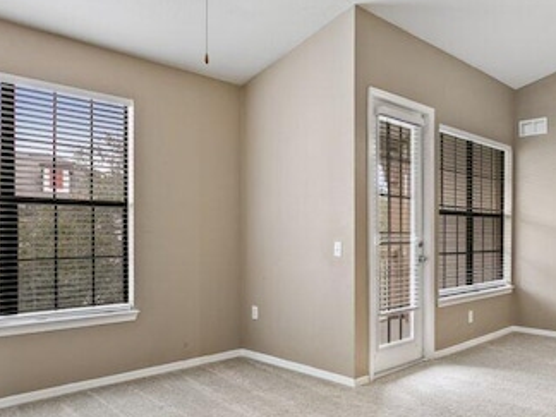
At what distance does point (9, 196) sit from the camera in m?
3.95

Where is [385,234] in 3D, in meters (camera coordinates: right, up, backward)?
(0.96, -0.23, -4.42)

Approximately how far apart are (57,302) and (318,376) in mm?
2128

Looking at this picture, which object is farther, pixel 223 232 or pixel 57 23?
pixel 223 232

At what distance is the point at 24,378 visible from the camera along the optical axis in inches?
156

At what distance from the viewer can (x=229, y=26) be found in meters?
4.22

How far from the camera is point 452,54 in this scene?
5.11m

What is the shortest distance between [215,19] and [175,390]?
2901 millimetres

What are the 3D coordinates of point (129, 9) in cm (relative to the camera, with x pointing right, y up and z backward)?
(-104, 143, -392)

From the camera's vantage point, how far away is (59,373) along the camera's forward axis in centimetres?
410

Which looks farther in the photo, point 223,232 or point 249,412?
point 223,232

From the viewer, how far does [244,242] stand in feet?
16.9

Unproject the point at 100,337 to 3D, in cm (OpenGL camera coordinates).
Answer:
(-138, -103, -430)

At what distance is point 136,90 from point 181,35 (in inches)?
24.9

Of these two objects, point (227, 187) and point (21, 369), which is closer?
point (21, 369)

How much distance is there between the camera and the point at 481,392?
3.80 meters

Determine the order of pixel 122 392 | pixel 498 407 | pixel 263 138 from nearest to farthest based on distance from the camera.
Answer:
pixel 498 407 → pixel 122 392 → pixel 263 138

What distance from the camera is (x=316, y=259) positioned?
437cm

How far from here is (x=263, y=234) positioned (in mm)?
4941

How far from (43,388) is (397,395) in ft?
8.63

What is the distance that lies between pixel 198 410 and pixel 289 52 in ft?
10.1

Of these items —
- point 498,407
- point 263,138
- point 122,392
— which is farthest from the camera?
point 263,138

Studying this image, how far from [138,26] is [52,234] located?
5.60 ft
